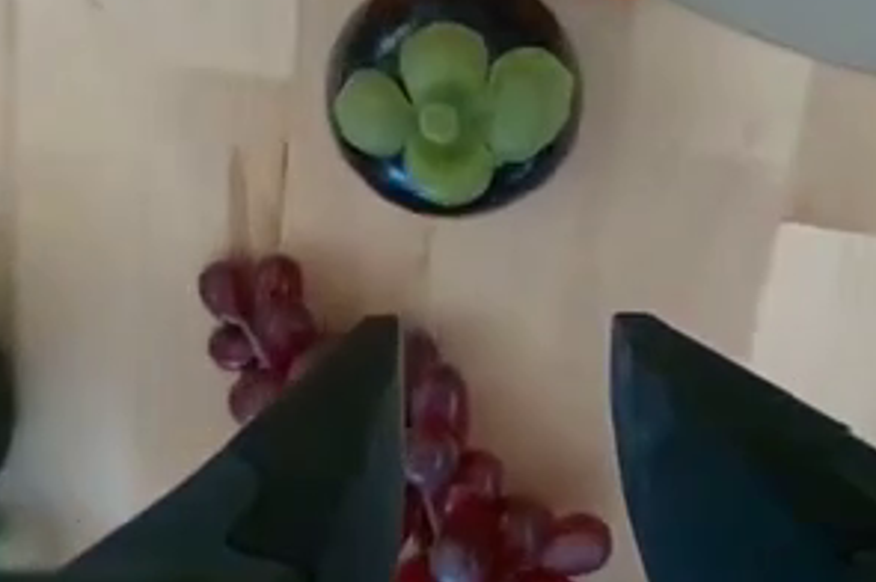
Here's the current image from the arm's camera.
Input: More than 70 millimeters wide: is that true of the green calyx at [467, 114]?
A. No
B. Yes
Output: A
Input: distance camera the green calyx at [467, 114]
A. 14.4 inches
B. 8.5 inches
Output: B
